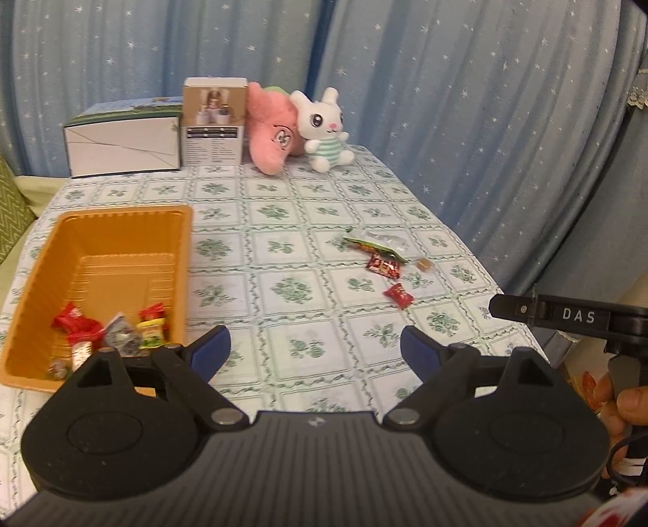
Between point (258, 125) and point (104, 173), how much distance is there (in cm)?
36.2

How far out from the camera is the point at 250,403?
0.901 ft

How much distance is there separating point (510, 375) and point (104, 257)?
0.476 metres

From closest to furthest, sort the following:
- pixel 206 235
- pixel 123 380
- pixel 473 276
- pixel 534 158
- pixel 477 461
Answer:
pixel 477 461, pixel 123 380, pixel 206 235, pixel 473 276, pixel 534 158

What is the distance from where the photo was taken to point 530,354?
0.075 m

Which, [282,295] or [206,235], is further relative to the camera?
[206,235]

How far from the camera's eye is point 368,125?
0.873 m

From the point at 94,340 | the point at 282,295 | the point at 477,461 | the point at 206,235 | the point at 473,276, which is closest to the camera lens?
the point at 477,461

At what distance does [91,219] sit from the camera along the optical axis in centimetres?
33.9

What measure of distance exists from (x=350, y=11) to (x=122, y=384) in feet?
2.860

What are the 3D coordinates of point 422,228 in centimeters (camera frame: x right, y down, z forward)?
(21.2, -5.7, 57.7)

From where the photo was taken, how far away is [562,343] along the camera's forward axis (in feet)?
3.146

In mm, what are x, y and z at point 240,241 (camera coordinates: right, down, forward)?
(-115, -23, 453)

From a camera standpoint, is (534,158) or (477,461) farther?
(534,158)

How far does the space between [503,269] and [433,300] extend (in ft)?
3.280

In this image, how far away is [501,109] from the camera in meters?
0.812

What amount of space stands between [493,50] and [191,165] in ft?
3.038

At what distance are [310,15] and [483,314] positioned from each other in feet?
2.566

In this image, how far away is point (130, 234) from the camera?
1.216 feet

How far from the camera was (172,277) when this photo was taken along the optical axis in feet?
1.225

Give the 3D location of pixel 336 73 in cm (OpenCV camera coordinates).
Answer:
(5.6, -50.0, 71.9)

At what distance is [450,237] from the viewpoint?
1.880 ft

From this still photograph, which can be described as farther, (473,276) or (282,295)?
(473,276)
